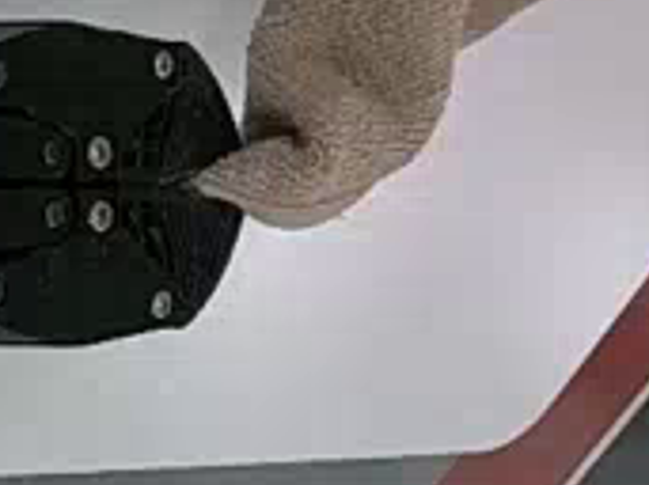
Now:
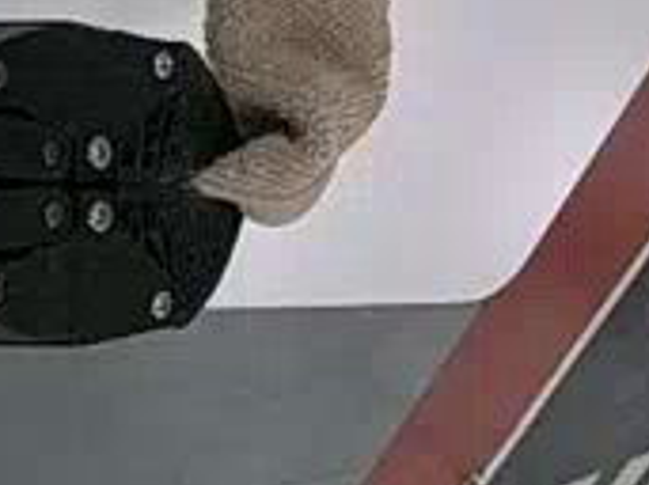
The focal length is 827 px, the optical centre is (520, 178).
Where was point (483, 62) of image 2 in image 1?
[519, 215]
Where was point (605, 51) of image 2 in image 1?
[648, 202]
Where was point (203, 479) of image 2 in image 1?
out of view
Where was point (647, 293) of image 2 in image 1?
out of view
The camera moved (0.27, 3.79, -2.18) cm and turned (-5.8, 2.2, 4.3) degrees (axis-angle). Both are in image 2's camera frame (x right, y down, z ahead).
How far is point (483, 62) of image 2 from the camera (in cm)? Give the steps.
Match in image 1: (519, 215)
Lens distortion: small
Corrected for the turn = (519, 215) rotated by (5.8, -2.2, -4.3) degrees = (487, 132)
Parallax in y = 132 - 62 = 70 px
Pixels from centre = 132 - 178 = -46 px
Depth = (focal length * move down - pixels from centre * move ahead) / parallax = (827 * 3.79 - (-46) * (-2.18)) / 70 = (3134.33 - 100.28) / 70 = 3034.05 / 70 = 43.3 cm
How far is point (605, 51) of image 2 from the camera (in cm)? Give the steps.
Match in image 1: (648, 202)
Lens distortion: small
Corrected for the turn = (648, 202) rotated by (5.8, -2.2, -4.3) degrees = (614, 110)
Parallax in y = 110 - 51 = 59 px
Pixels from centre = 110 - 178 = -68 px
Depth = (focal length * move down - pixels from centre * move ahead) / parallax = (827 * 3.79 - (-68) * (-2.18)) / 59 = (3134.33 - 148.24) / 59 = 2986.09 / 59 = 50.6 cm
